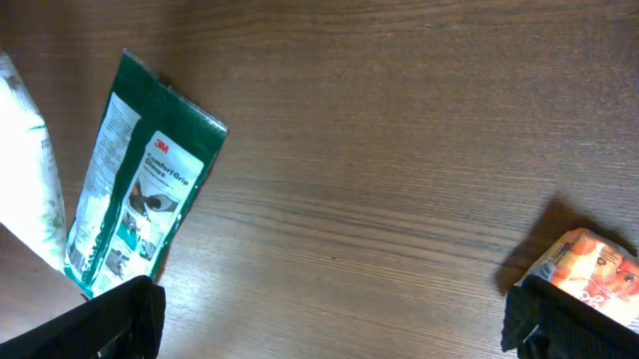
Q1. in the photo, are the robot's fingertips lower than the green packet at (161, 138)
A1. Yes.

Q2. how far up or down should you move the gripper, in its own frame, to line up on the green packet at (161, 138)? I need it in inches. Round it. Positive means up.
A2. -1

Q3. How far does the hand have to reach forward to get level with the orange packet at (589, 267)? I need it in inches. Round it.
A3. 3

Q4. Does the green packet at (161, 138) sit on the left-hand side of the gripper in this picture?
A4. Yes.

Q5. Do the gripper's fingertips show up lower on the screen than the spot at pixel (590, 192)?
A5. Yes.

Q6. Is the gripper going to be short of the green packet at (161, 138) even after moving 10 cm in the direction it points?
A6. Yes.

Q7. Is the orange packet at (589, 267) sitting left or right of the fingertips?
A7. right

